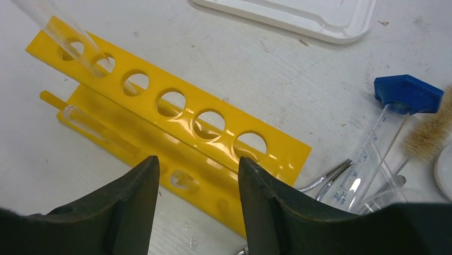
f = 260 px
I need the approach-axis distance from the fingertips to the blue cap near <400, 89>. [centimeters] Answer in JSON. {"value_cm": 8.9}
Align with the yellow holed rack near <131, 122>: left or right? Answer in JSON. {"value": "left"}
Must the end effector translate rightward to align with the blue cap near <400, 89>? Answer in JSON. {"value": true}
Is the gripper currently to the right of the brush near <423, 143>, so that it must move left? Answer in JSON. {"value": false}
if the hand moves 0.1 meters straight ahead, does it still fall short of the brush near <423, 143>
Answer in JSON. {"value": false}
